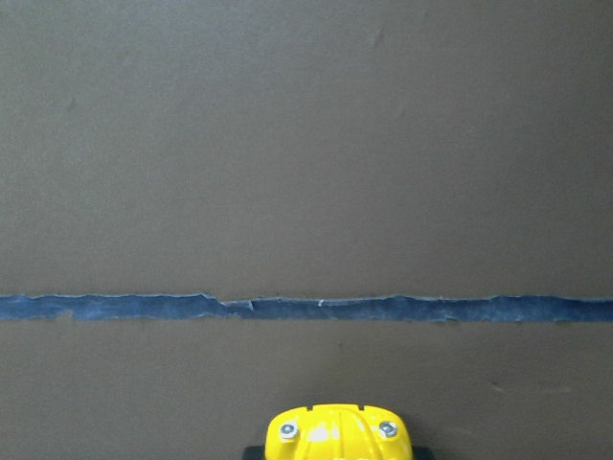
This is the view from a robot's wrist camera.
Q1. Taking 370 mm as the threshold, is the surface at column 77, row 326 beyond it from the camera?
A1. No.

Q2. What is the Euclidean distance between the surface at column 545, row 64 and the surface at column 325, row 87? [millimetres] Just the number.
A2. 88

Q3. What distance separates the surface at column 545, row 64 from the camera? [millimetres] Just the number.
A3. 176

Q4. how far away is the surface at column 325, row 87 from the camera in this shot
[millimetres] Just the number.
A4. 177

